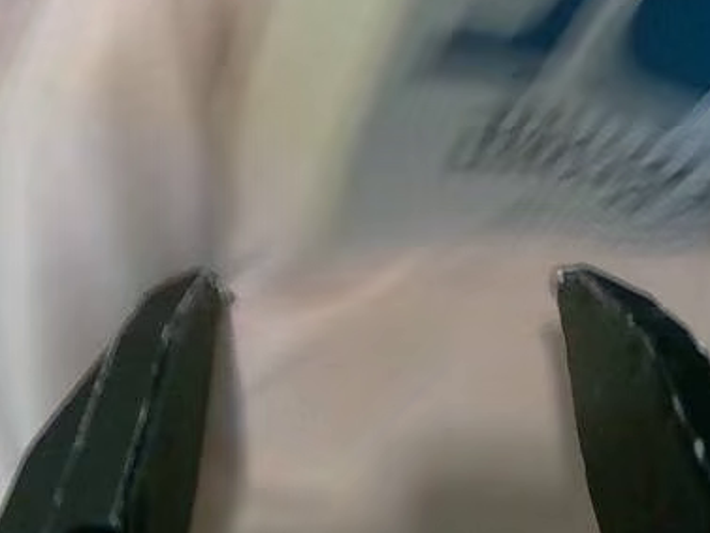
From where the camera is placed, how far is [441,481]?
4.46 inches

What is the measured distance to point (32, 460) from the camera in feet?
0.239

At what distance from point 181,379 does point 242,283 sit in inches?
1.19

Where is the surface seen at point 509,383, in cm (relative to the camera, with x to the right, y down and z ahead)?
(2.3, 1.8, 11.9)

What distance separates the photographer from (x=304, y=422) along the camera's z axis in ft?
0.373

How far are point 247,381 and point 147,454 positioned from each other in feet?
0.123

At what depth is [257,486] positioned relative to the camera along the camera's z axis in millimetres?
109

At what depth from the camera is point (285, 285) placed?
11.7 centimetres

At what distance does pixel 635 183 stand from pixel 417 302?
41 mm

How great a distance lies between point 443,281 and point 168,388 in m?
0.057

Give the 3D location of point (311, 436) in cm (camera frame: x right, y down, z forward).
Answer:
(-0.6, 2.4, 11.3)

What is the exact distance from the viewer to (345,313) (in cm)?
12.0

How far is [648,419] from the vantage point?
8.5 cm

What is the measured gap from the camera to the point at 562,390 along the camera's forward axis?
0.119m

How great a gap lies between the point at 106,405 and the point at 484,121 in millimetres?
61

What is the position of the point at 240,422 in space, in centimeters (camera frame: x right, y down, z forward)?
(-1.6, 2.2, 11.0)

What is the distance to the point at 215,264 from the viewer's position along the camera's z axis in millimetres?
119
